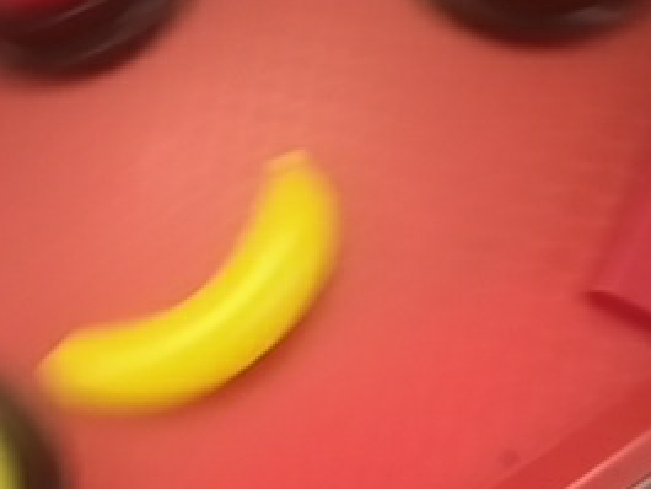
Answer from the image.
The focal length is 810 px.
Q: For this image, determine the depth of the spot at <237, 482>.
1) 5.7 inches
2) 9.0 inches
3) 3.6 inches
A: 2
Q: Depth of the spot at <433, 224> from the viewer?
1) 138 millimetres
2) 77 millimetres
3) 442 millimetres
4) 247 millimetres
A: 4
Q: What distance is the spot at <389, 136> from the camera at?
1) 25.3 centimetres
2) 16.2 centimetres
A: 1
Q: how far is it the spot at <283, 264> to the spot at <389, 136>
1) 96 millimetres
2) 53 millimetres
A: 2
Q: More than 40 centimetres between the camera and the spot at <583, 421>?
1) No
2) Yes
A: 1
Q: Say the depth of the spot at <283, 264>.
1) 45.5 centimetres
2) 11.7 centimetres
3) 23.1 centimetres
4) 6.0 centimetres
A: 3
